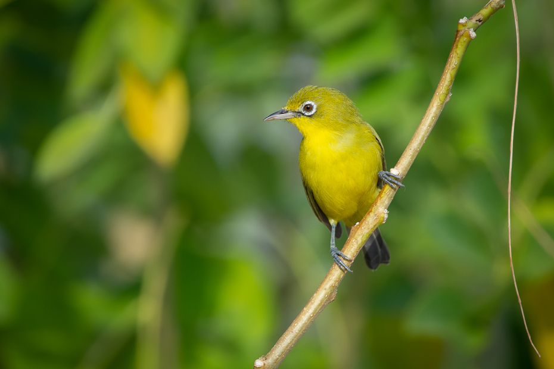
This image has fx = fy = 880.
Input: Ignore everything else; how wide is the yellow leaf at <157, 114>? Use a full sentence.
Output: The yellow leaf at <157, 114> is approximately 3.5 cm in width.
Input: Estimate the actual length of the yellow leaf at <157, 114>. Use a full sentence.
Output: The longest side of the yellow leaf at <157, 114> is approximately 5.7 cm.
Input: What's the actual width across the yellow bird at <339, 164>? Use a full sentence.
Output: The breadth of the yellow bird at <339, 164> is about 4.2 cm.
